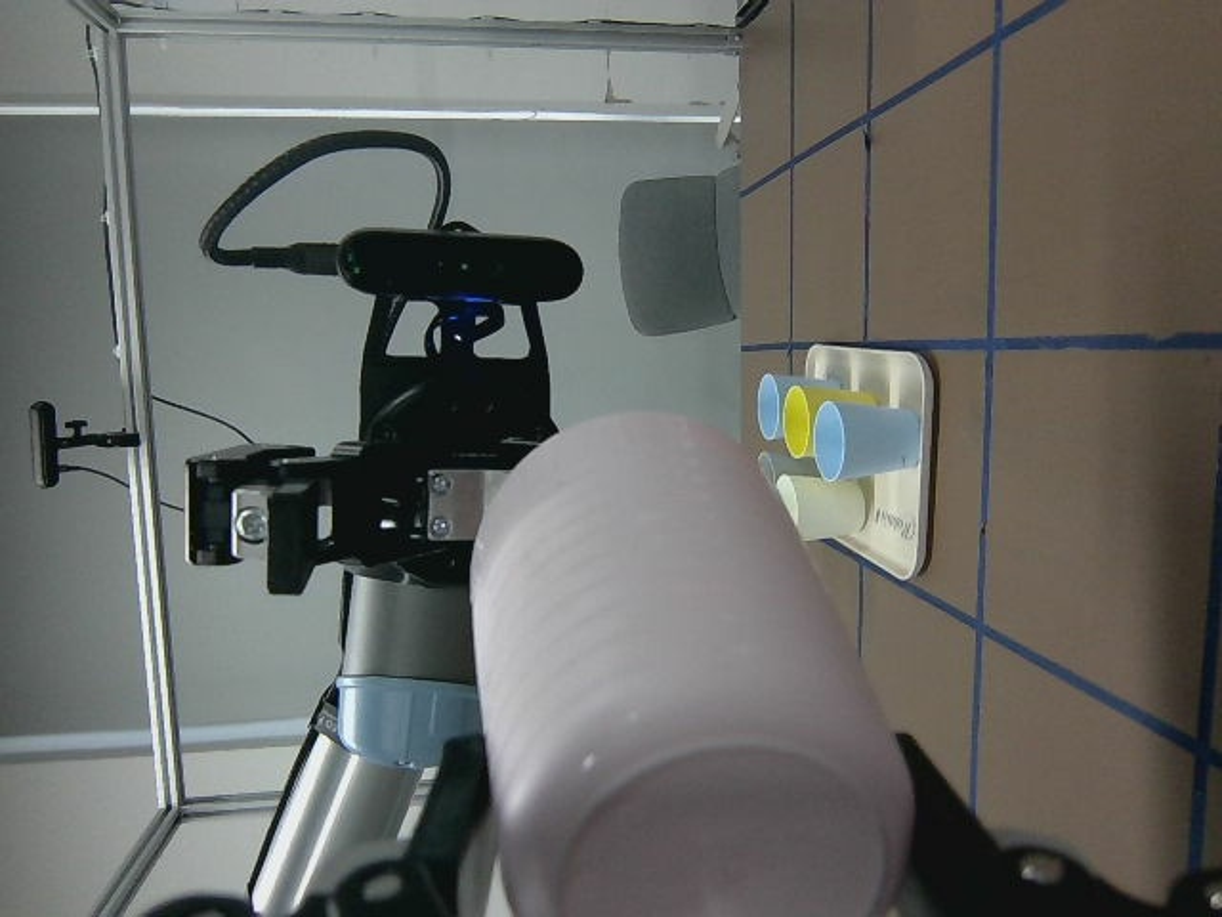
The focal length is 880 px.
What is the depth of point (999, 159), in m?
0.697
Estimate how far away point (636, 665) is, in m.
0.114
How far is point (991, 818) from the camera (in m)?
0.744
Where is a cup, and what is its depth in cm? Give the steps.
Location: (863, 440)
Endpoints: (816, 441), (919, 441)
Size in the image = 919 − 816 = 103 px
Physical size ≈ 9.6 cm
Depth = focal length × physical size / size in the image = 880 × 9.6 / 103 = 82.0 cm
